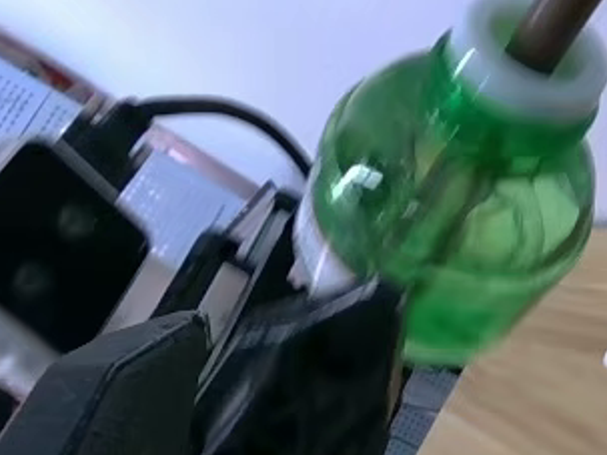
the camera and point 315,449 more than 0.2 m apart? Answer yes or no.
No.
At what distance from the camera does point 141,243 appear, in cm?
20.2 cm.
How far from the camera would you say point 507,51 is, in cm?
10.8 cm.
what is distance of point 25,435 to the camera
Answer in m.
0.072 m.
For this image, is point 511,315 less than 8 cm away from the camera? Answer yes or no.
No.
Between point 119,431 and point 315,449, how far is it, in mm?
76 mm.
